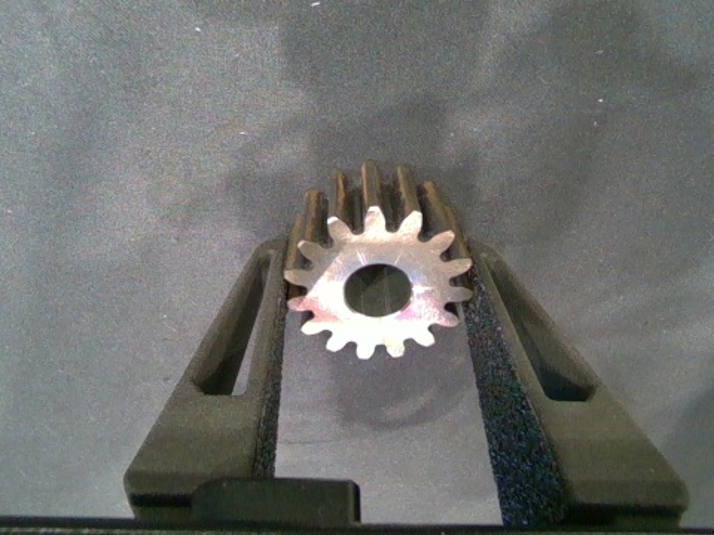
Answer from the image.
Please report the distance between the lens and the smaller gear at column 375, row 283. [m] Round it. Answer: about 0.11 meters
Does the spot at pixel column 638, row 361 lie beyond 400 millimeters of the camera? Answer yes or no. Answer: no
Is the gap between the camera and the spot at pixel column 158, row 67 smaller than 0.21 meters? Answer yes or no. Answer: yes
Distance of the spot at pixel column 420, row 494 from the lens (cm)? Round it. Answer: about 20 centimeters
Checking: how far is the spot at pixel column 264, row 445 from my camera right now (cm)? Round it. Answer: about 7 centimeters
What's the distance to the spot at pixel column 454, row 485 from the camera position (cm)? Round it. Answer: about 19 centimeters
